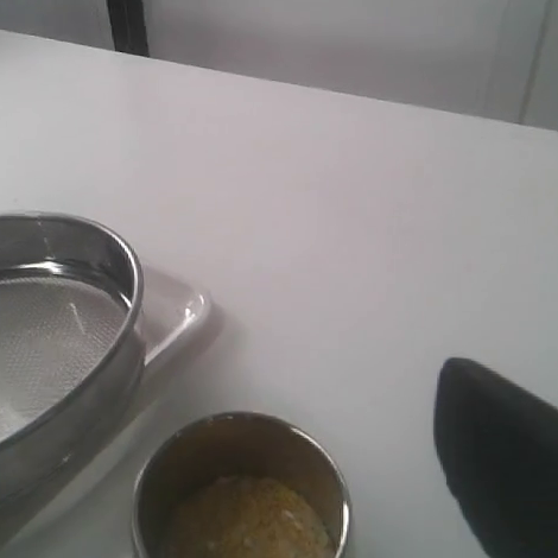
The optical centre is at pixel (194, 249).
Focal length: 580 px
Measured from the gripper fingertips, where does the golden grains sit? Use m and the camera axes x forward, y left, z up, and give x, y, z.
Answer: (0.099, -0.021, -0.068)
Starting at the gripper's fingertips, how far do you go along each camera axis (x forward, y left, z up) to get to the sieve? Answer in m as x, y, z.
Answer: (0.150, 0.036, -0.012)
